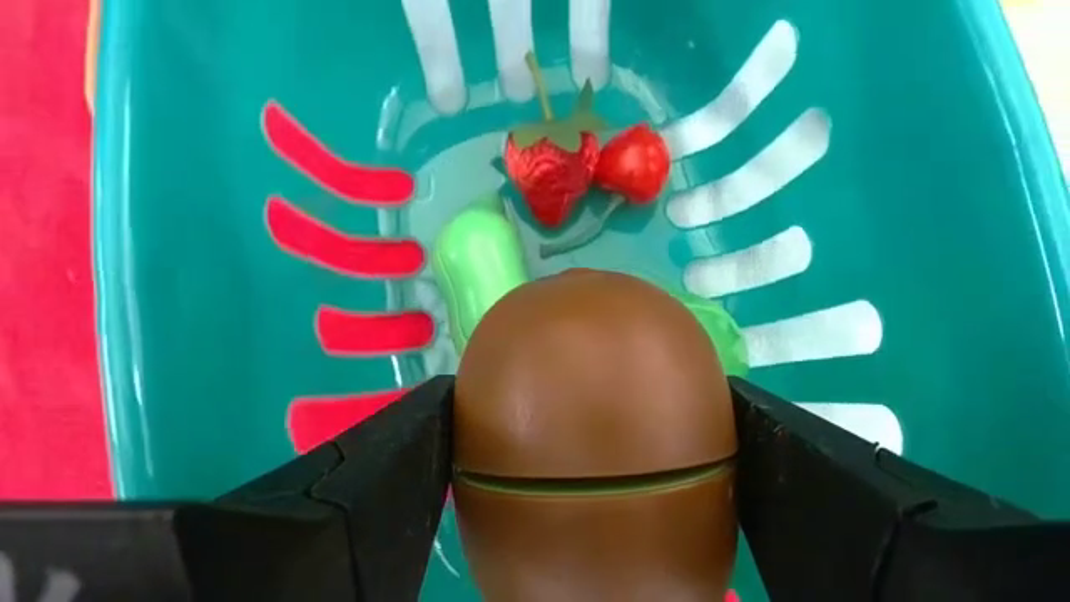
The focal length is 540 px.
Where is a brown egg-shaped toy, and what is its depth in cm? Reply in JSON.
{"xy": [596, 425], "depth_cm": 7.8}
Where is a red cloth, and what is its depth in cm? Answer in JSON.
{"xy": [54, 457], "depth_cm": 16.9}
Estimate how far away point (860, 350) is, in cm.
14.0
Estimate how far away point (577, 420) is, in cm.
7.8
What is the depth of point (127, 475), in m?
0.08
